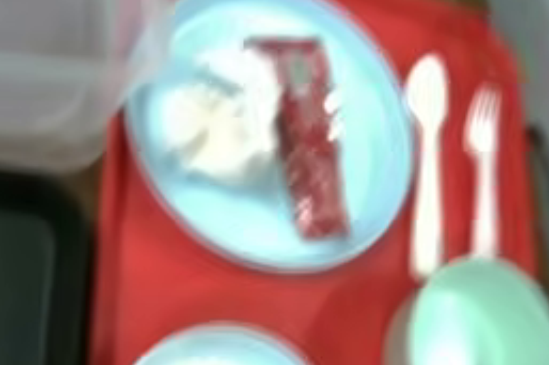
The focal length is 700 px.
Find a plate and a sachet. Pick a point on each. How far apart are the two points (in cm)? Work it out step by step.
Plate: at (374, 133), depth ≈ 46.3 cm
Sachet: at (306, 133), depth ≈ 42.9 cm
Offset across the image ≈ 4.6 cm
Depth offset = 46.3 − 42.9 = 3.4 cm
Total distance = √(offset across the image² + depth offset²) = √(4.6² + 3.4²) = 5.7 cm
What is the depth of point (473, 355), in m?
0.462
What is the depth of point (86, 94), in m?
0.304
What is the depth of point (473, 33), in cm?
52.3
